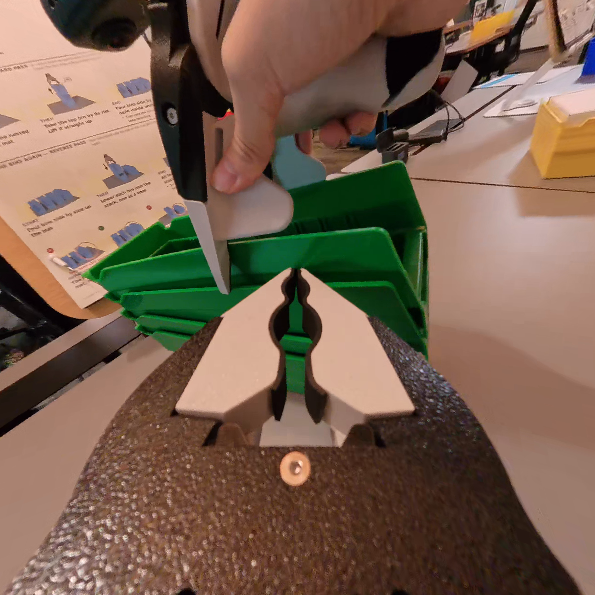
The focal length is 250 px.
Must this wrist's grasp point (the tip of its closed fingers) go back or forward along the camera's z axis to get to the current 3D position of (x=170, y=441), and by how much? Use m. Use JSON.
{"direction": "back", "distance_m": 0.095}

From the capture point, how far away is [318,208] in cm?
20.8

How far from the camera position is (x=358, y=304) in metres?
0.13

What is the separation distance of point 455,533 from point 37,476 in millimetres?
452

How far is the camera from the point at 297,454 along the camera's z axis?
5.2cm

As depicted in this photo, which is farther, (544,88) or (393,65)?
(544,88)

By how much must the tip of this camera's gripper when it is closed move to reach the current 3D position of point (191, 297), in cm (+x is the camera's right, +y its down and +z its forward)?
(-8.4, 1.4, 4.5)

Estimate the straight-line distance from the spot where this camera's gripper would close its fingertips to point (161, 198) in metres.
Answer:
0.34

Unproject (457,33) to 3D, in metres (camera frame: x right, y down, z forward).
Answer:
(2.035, -3.362, 3.181)

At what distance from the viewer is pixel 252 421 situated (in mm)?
69

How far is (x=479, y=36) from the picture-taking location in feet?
10.40

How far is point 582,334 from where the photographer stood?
26.3 centimetres

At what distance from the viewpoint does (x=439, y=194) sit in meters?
0.55

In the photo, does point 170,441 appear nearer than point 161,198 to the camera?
Yes

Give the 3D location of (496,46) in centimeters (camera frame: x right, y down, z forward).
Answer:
(265.3, -335.6, 333.1)

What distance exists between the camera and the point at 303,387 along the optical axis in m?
0.26

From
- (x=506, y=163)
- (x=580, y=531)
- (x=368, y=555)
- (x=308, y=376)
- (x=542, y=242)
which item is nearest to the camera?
(x=368, y=555)

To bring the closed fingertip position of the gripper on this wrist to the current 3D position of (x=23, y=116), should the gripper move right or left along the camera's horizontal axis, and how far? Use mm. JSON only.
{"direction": "left", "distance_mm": 338}

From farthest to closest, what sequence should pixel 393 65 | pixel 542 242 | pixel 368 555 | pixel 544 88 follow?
pixel 544 88
pixel 542 242
pixel 393 65
pixel 368 555

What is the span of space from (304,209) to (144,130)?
1.069 feet

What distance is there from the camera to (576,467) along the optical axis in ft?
0.63

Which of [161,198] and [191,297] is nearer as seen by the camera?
[191,297]

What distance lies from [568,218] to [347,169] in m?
0.57

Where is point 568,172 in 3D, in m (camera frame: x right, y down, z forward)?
(0.520, -0.240, 0.479)

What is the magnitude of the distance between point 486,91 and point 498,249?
1251 mm

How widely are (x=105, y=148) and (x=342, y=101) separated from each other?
38.0 centimetres

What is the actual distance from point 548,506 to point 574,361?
14.3 centimetres
